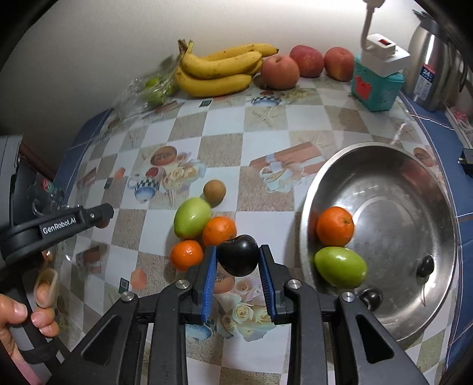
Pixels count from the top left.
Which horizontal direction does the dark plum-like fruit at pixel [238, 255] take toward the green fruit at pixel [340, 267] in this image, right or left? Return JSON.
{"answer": "right"}

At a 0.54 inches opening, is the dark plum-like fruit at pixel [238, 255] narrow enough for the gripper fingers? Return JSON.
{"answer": false}

